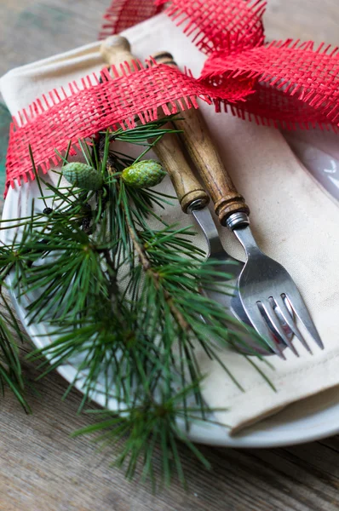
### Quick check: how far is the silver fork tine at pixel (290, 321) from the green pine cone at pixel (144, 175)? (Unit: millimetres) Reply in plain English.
Just about 106 mm.

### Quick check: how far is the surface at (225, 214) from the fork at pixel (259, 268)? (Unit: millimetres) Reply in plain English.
Just about 37 mm.

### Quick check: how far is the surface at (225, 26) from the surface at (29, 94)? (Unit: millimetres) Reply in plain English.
Just about 130 mm.

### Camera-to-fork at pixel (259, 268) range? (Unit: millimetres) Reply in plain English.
The fork at pixel (259, 268) sits about 429 mm away.

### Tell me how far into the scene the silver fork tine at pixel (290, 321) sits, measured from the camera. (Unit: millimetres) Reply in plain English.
Looks like 415 mm.

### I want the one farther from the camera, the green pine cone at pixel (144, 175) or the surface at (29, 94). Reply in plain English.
The surface at (29, 94) lies farther out.

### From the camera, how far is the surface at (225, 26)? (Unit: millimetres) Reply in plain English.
Somewhere near 508 mm.

